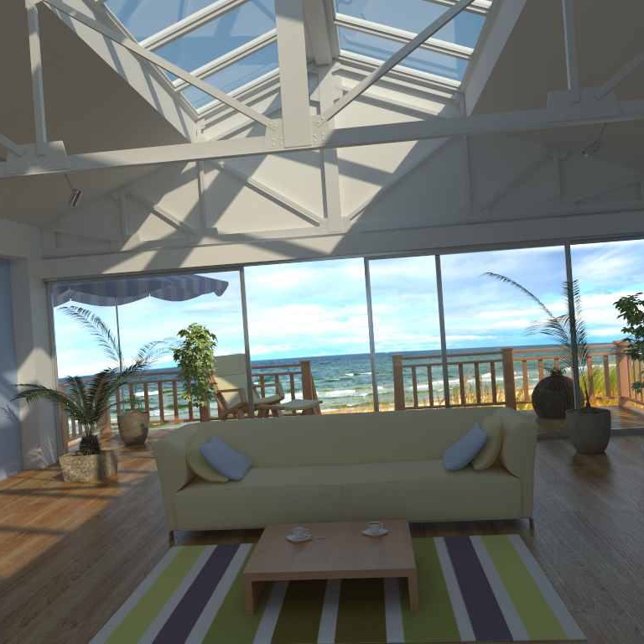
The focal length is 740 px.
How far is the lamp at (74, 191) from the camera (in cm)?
678.2
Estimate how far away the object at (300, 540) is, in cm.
392.6
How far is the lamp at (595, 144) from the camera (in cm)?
625.0
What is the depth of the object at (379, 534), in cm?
393.4
